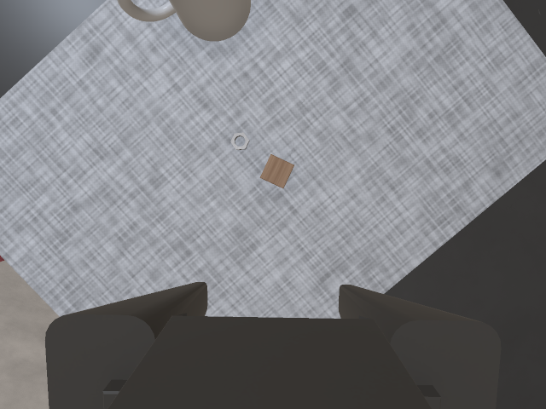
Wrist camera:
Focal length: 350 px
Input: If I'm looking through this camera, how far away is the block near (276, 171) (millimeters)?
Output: 330
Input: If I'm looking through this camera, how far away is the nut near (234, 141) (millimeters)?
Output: 343
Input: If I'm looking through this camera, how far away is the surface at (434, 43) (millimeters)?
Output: 346
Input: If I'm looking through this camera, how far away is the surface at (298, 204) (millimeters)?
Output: 358
